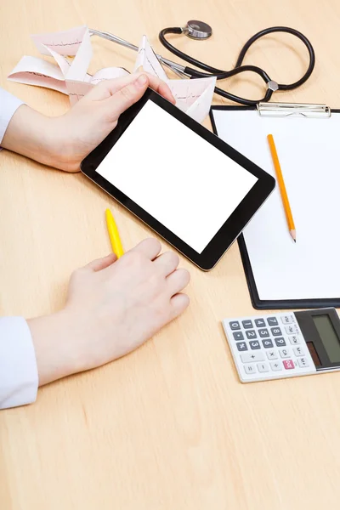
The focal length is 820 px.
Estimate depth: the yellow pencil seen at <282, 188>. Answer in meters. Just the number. 1.120
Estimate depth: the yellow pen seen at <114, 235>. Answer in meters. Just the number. 1.040
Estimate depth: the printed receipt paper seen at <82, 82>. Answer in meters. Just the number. 1.126
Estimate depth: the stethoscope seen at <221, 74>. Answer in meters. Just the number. 1.241
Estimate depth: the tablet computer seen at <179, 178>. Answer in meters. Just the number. 1.052
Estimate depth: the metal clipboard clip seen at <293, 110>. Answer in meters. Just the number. 1.230
